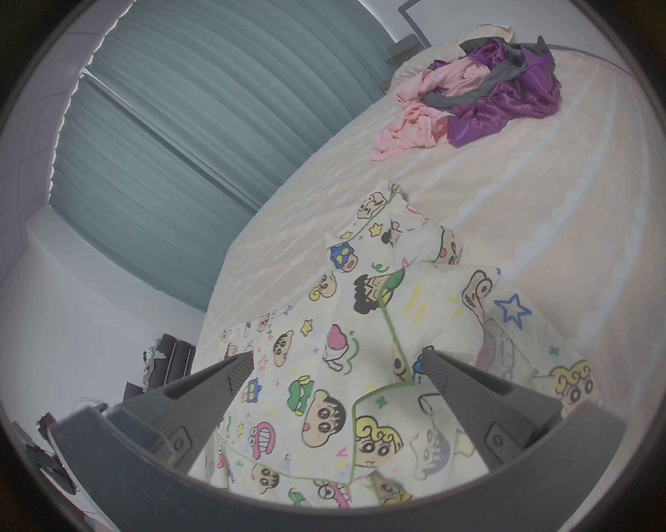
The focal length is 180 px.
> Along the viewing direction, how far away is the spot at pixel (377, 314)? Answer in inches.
6.7 inches
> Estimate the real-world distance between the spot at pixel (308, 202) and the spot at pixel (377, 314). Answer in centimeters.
41.0 centimeters
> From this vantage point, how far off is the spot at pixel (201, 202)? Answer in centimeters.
124.4 centimeters
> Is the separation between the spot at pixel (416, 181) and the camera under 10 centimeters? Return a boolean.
false
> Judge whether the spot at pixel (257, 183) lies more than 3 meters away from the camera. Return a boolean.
false
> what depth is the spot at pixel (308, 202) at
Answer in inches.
19.4 inches
